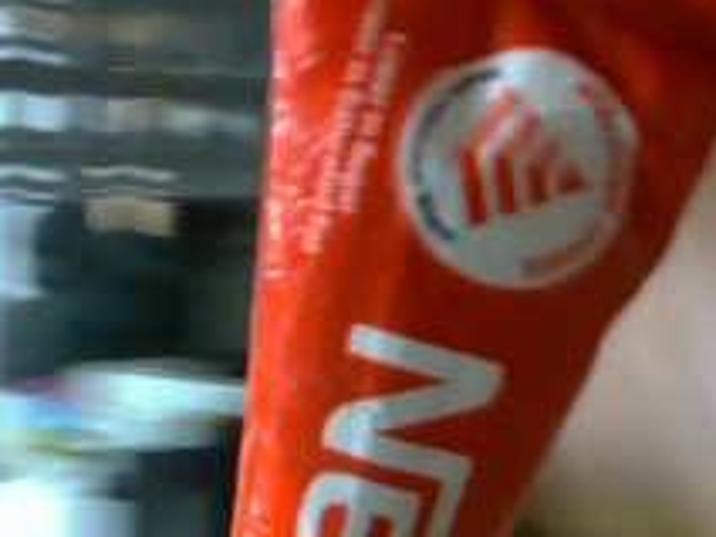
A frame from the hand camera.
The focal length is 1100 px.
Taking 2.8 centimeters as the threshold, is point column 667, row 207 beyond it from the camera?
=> yep
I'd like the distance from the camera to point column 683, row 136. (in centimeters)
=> 6.5 centimeters
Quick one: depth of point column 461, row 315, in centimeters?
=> 6.6 centimeters
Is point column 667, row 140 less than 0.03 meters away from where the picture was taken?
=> nope
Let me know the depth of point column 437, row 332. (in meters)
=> 0.067 meters
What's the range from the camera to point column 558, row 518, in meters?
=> 0.433 meters
